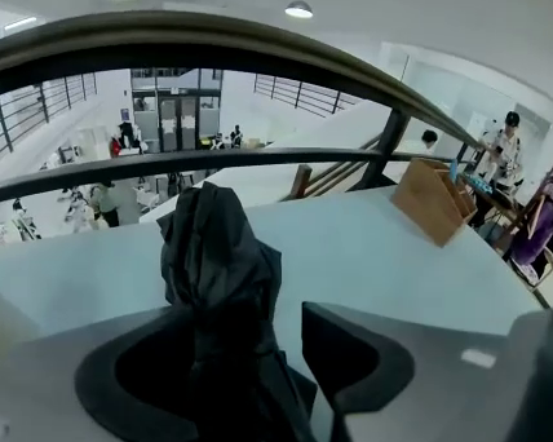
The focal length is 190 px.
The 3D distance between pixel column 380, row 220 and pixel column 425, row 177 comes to 135 mm.
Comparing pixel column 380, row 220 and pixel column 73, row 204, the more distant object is pixel column 73, row 204.
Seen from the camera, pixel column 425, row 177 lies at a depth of 356 mm.
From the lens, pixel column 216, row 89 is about 6443 mm away.
